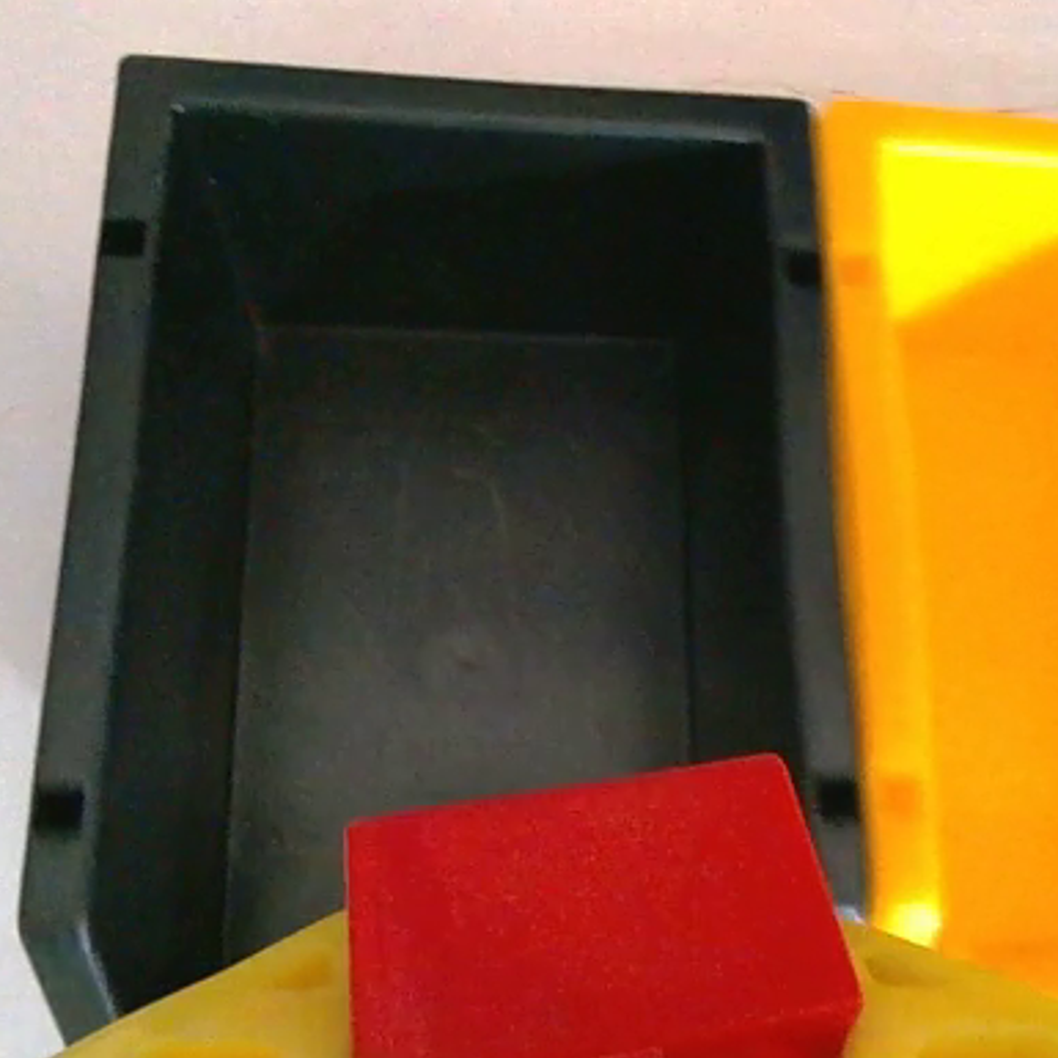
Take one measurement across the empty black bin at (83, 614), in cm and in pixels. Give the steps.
Actual size ~ 11.9 cm
Opposite edges: (60, 550), (838, 536)
Size in the image = sqrt((838 - 60)**2 + (550 - 536)**2) = 778 px
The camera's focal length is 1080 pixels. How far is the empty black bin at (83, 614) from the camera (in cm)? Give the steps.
Distance from the camera = focal length * actual size / size in the image = 1080 * 11.9 / 778 = 16.5 cm
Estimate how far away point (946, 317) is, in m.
0.25
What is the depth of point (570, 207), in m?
0.21
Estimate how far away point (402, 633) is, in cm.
23.6
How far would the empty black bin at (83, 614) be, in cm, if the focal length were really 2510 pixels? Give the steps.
Distance from the camera = focal length * actual size / size in the image = 2510 * 11.9 / 778 = 38.4 cm
